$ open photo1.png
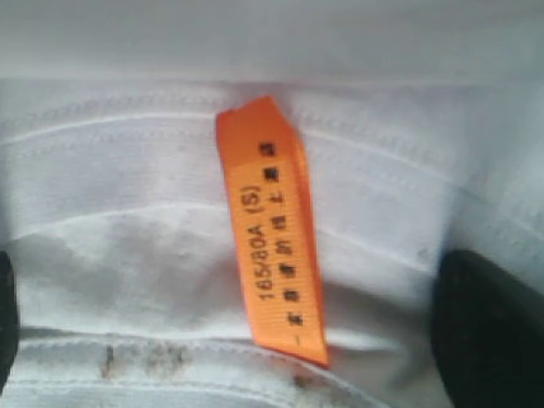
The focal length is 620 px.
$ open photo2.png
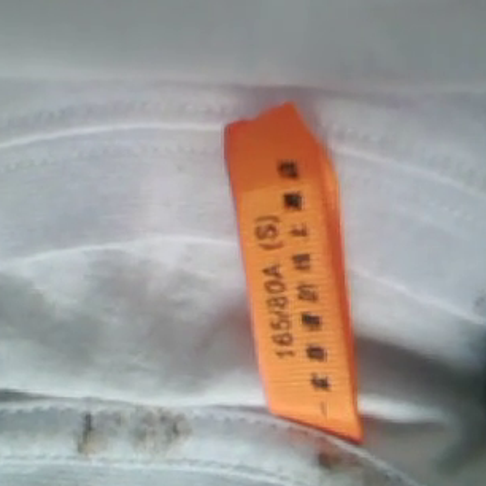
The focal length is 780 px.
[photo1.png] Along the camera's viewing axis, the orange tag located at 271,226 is 4.2 inches out.
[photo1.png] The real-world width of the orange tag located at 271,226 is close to 0.5 inches.
